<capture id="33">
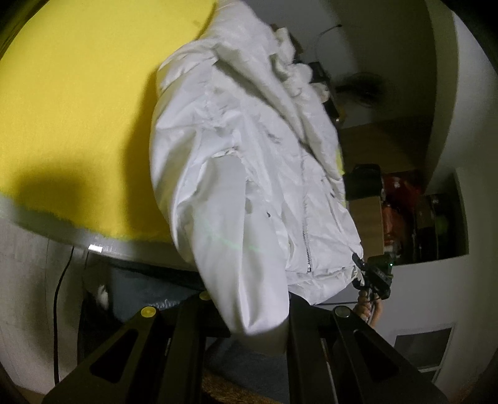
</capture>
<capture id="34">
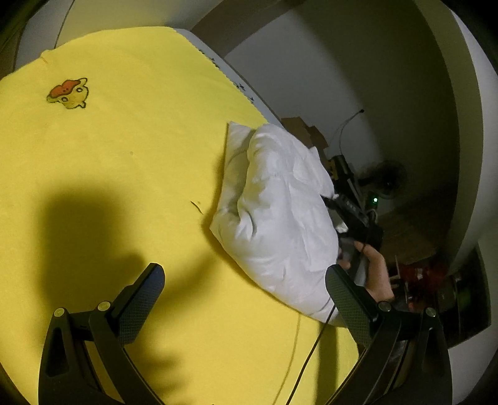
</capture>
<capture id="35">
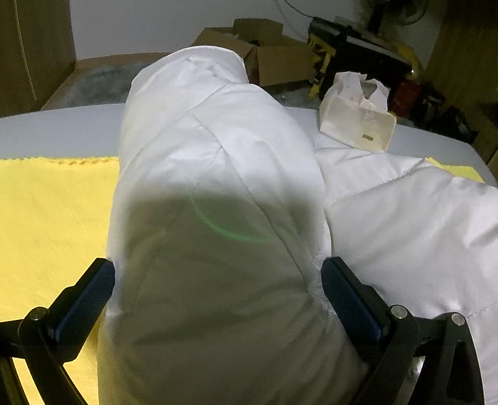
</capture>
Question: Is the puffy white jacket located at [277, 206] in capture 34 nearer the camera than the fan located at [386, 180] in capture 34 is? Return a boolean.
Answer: True

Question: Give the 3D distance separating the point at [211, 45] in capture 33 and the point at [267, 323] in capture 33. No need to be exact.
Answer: Roughly 24 centimetres in a straight line.

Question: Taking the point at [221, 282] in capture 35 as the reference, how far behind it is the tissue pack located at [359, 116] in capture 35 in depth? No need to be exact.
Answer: About 16 centimetres.

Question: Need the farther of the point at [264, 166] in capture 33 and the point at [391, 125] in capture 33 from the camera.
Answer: My answer is the point at [391, 125] in capture 33.

